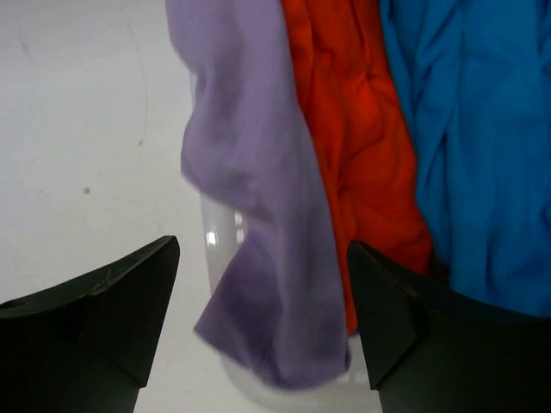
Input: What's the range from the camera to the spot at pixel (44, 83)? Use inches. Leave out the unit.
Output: 13.1
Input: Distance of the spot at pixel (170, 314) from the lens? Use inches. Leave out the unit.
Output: 12.1
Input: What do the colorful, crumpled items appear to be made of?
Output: They appear to be made of soft fabric.
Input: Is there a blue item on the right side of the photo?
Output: Yes, there is a blue item on the right side of the photo.
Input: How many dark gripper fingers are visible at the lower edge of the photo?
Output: Two dark gripper fingers are visible.
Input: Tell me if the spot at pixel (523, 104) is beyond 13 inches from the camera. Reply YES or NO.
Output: NO.
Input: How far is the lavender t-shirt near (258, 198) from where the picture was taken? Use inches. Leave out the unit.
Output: 6.6
